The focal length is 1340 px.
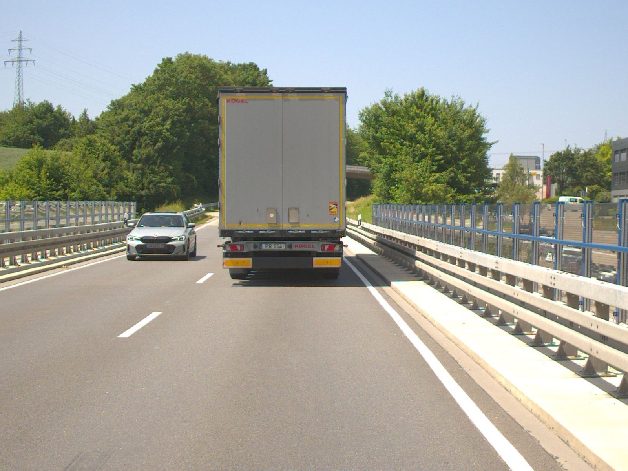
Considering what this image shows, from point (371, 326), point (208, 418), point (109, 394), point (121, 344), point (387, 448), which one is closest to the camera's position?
point (387, 448)

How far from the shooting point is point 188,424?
988 centimetres

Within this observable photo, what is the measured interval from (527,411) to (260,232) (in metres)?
16.0

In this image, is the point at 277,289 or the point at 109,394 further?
the point at 277,289

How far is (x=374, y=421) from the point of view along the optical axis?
33.0 feet

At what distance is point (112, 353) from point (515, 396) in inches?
201

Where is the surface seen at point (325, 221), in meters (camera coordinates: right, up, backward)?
(0.24, 0.27, -26.25)

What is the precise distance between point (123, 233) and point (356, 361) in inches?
1468

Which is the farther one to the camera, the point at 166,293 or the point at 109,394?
the point at 166,293

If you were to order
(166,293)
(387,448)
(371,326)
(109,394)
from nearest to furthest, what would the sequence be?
(387,448)
(109,394)
(371,326)
(166,293)

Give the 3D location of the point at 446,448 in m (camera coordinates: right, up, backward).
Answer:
(0.88, -1.40, -8.92)

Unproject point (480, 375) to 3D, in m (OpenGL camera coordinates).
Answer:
(1.59, -1.33, -12.81)

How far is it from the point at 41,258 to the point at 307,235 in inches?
319

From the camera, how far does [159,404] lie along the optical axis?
1081 centimetres

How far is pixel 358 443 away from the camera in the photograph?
9.02 m

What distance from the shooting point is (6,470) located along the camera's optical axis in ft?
27.0

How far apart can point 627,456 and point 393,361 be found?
585 centimetres

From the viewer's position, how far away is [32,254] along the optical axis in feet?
112

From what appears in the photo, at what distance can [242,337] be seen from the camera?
16292 mm

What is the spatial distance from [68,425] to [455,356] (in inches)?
224

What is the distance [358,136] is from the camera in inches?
1032

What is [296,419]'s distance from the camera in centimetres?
1017

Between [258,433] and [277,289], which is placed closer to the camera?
[258,433]
